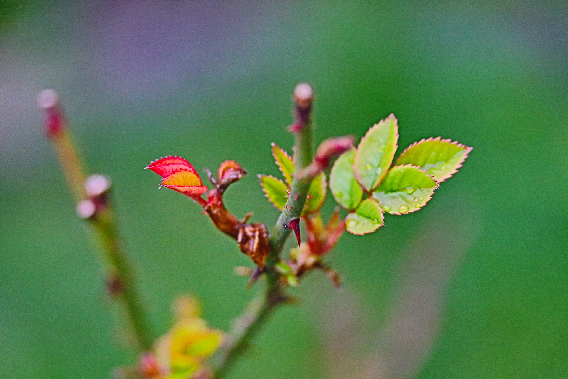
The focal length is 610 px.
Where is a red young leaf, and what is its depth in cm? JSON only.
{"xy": [171, 166], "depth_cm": 12.8}
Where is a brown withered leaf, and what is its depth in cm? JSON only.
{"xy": [254, 242], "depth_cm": 13.0}
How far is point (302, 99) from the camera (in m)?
0.112
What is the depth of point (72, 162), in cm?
19.1
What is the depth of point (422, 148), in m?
0.137
